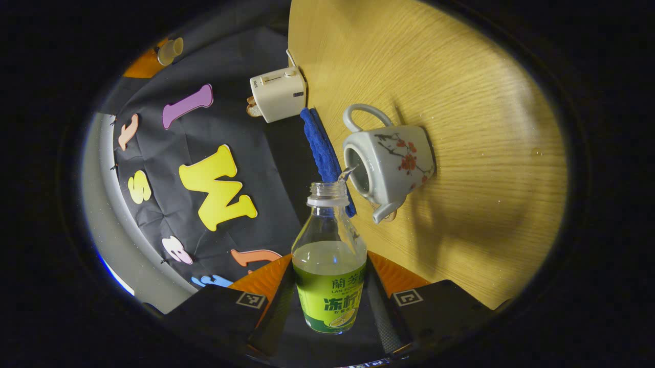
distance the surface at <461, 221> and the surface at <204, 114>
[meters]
0.836 m.
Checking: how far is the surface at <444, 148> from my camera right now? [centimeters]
9.6 cm.
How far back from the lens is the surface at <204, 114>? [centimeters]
48.5 cm.
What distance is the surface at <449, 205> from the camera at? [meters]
0.109 m.
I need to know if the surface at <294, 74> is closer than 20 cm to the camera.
No.
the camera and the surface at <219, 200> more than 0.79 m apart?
No.
